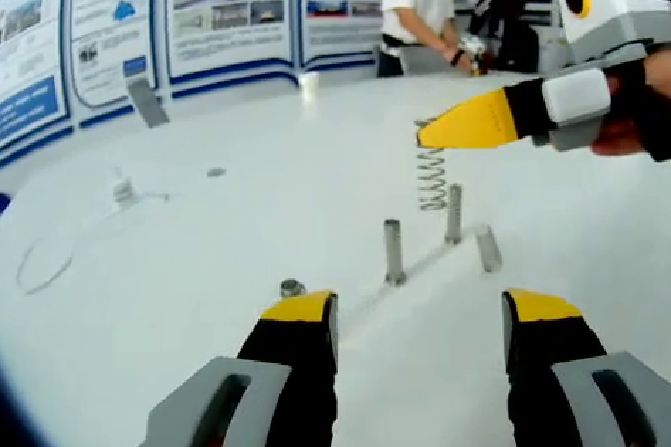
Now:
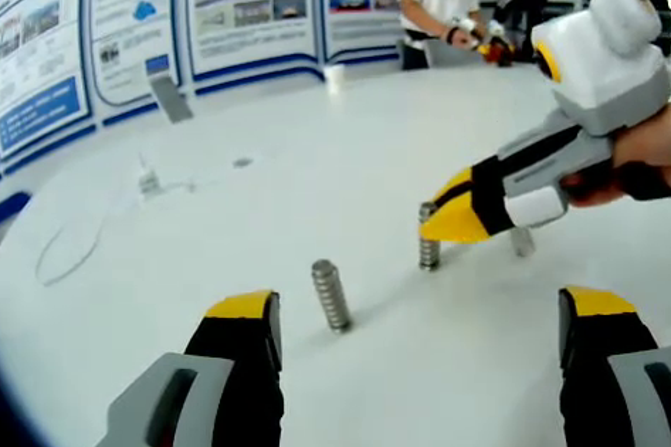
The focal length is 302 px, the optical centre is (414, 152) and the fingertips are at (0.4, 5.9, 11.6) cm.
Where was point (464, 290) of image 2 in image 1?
[432, 306]
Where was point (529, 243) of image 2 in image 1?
[496, 258]
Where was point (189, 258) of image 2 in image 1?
[165, 271]
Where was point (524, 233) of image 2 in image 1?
[492, 247]
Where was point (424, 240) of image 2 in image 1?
[390, 256]
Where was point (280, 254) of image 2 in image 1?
[250, 268]
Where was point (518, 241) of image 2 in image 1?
[485, 256]
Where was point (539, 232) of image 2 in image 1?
[506, 245]
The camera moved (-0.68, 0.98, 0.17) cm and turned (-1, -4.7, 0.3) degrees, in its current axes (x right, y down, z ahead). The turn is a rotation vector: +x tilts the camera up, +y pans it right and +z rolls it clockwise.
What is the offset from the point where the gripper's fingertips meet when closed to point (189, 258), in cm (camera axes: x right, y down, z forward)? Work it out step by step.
In image 1: (165, 271)
Lens distortion: too large to triangulate
Depth: about 22.1 cm
Right of the camera: about -22.1 cm
Down from the camera: about 10.5 cm
From the fingertips = (right, down, depth) - fingertips = (-22.1, 10.5, 22.1) - (0.4, 5.9, 11.6) = (-22.5, 4.6, 10.5) cm
Would the fingertips close on that exact spot? no
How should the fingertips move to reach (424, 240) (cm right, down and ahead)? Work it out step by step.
In image 1: (390, 256)
Lens distortion: too large to triangulate
Depth: about 21.4 cm
Right of the camera: about 0.8 cm
Down from the camera: about 6.5 cm
From the fingertips = (right, down, depth) - fingertips = (0.8, 6.5, 21.4) - (0.4, 5.9, 11.6) = (0.4, 0.6, 9.8) cm
Would the fingertips close on that exact spot? no
